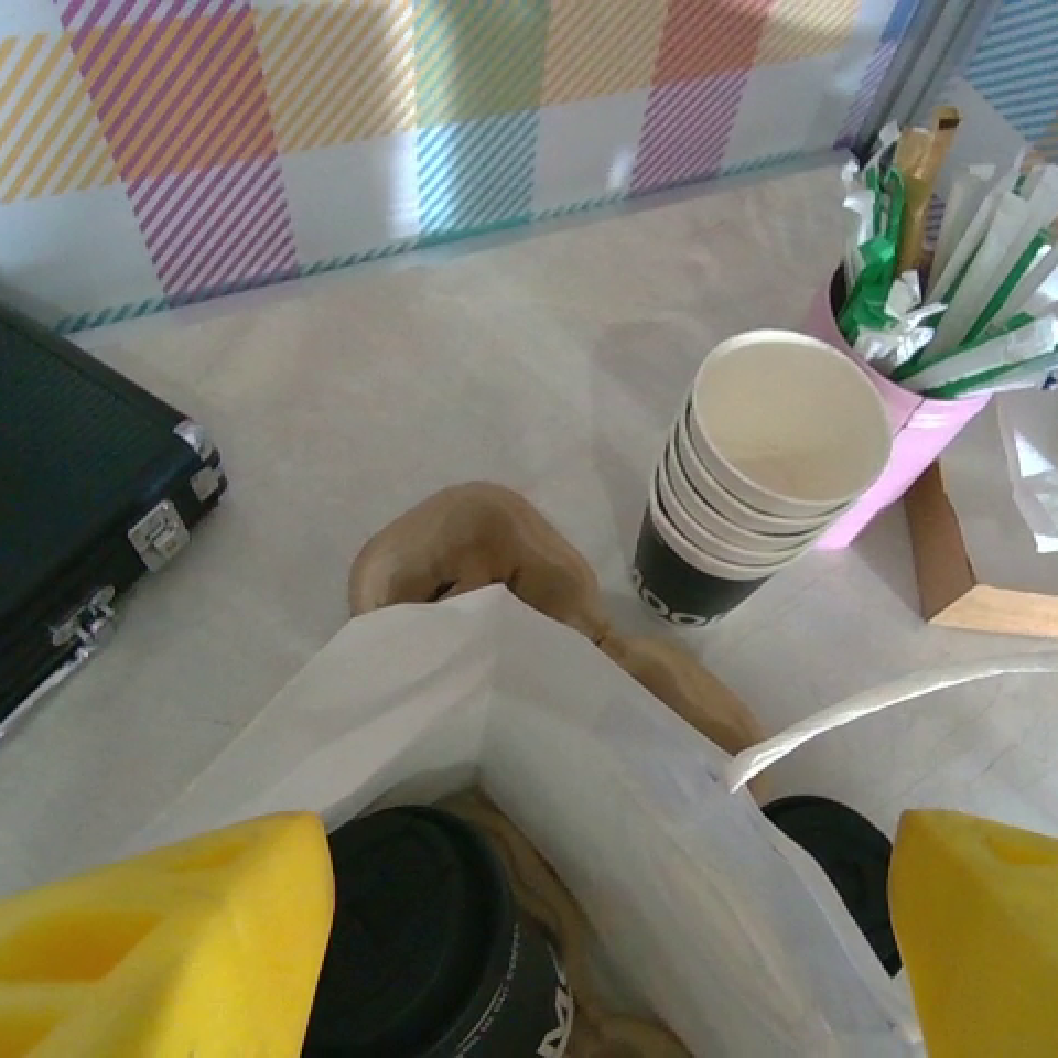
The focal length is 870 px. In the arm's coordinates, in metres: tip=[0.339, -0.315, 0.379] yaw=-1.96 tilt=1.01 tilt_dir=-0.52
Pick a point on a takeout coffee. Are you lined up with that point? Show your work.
Takeout coffee: at (428, 937)
Where the gripper would land, going straight down: (477, 982)
Error right in the picture ≈ -0.016 m
Error up in the picture ≈ 0.012 m
Picture right, in the arm's axes = (cos(yaw), sin(yaw)) = (cos(-1.96), sin(-1.96)) = (-0.379, -0.925)
Picture up, in the arm's axes = (-sin(yaw), cos(yaw)) = (0.925, -0.379)
Move = error right · picture right + error up · picture up = -0.016 · (-0.379, -0.925) + 0.012 · (0.925, -0.379) = (0.017, 0.010) m
New position = tip + move = (0.339, -0.315) + (0.017, 0.010) = (0.356, -0.305) m
Length of the move = √(0.017² + 0.010²) = 0.01972 m
Lined up (within 0.02 m)? 0.01972 < 0.02, so yes
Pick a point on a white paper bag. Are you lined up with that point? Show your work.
White paper bag: at (571, 728)
Where the gripper would land, going straight down: (477, 982)
Error right in the picture ≈ 0.020 m
Error up in the picture ≈ 0.064 m
Picture right, in the arm's axes = (cos(yaw), sin(yaw)) = (cos(-1.96), sin(-1.96)) = (-0.379, -0.925)
Picture up, in the arm's axes = (-sin(yaw), cos(yaw)) = (0.925, -0.379)
Move = error right · picture right + error up · picture up = 0.020 · (-0.379, -0.925) + 0.064 · (0.925, -0.379) = (0.052, -0.043) m
New position = tip + move = (0.339, -0.315) + (0.052, -0.043) = (0.391, -0.358) m
Length of the move = √(0.052² + (-0.043)²) = 0.067 m
Lined up (within 0.02 m)? 0.067 ≥ 0.02, so no
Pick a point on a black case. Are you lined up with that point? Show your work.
Black case: at (18, 508)
Where the gripper would land, going straight down: (477, 982)
Error right in the picture ≈ -0.219 m
Error up in the picture ≈ 0.200 m
Picture right, in the arm's axes = (cos(yaw), sin(yaw)) = (cos(-1.96), sin(-1.96)) = (-0.379, -0.925)
Picture up, in the arm's axes = (-sin(yaw), cos(yaw)) = (0.925, -0.379)
Move = error right · picture right + error up · picture up = -0.219 · (-0.379, -0.925) + 0.200 · (0.925, -0.379) = (0.268, 0.127) m
New position = tip + move = (0.339, -0.315) + (0.268, 0.127) = (0.607, -0.188) m
Length of the move = √(0.268² + 0.127²) = 0.297 m
Lined up (within 0.02 m)? 0.297 ≥ 0.02, so no
